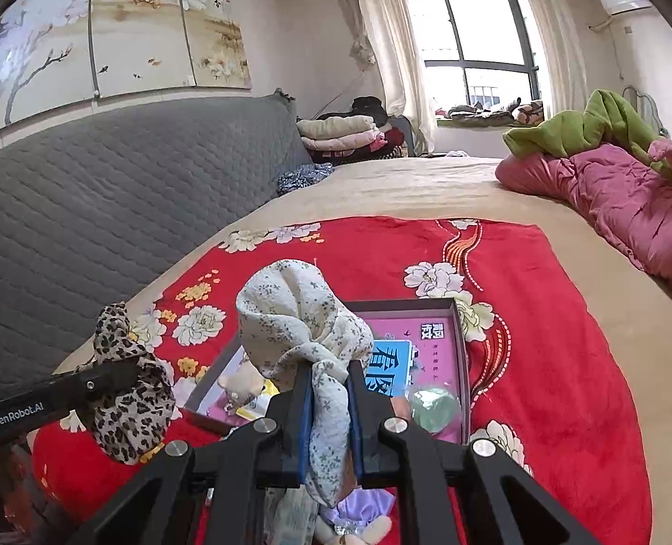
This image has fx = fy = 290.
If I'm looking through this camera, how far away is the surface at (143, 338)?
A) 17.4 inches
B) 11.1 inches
A

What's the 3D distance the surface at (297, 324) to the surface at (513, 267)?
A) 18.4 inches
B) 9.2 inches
A

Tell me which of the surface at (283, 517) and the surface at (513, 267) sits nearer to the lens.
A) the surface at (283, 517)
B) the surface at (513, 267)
A

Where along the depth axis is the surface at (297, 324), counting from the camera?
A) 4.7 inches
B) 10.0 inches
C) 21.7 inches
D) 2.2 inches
A

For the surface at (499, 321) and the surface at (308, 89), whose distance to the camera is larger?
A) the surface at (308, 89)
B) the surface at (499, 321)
A

